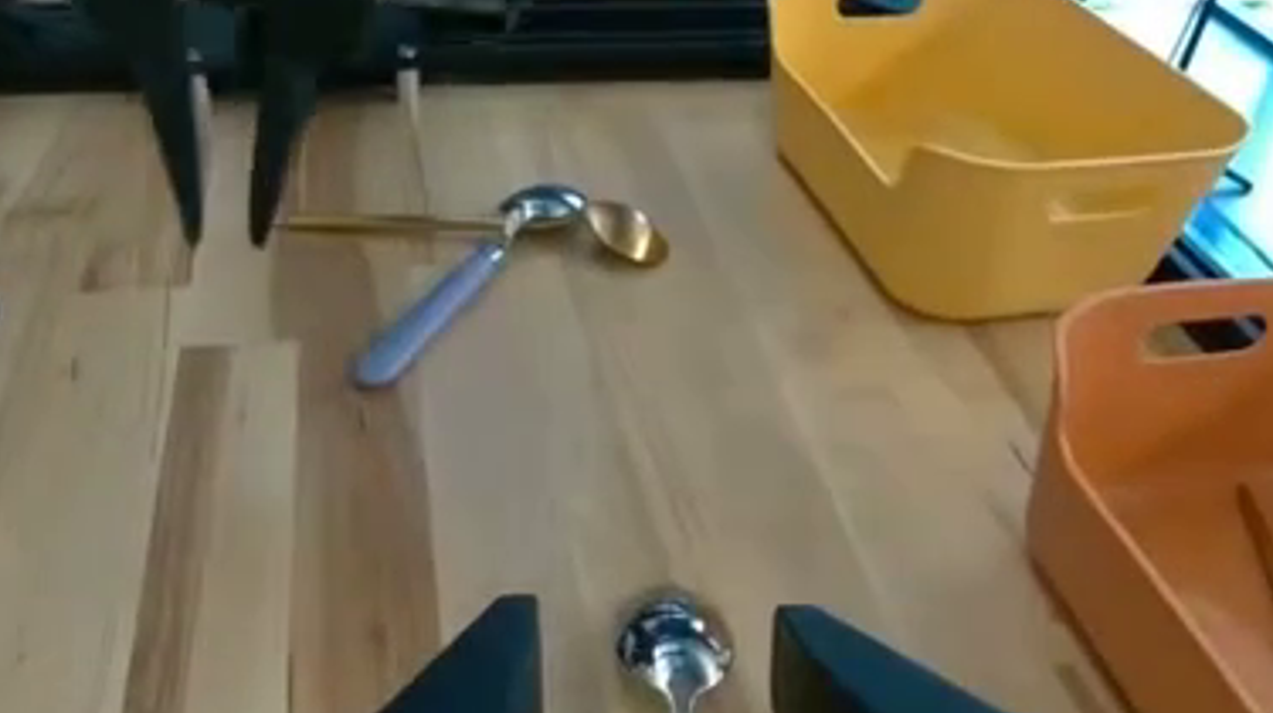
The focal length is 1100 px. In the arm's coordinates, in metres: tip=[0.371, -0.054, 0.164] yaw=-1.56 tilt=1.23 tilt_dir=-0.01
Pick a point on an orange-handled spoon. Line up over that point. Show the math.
Orange-handled spoon: at (677, 656)
Spot straight below the gripper: below the picture
Offset right in the picture ~ 0.025 m
Offset up in the picture ~ 0.131 m
Picture right, in the arm's axes = (cos(yaw), sin(yaw)) = (cos(-1.56), sin(-1.56)) = (0.011, -1.000)
Picture up, in the arm's axes = (-sin(yaw), cos(yaw)) = (1.000, 0.011)
Move = offset right * picture right + offset up * picture up = 0.025 * (0.011, -1.000) + 0.131 * (1.000, 0.011) = (0.131, -0.024) m
Goal = tip + move = (0.371, -0.054) + (0.131, -0.024) = (0.502, -0.078) m
Distance to move = sqrt(0.131**2 + (-0.024)**2) = 0.133 m
Lined up already (within 0.02 m)? 0.133 >= 0.02, so no
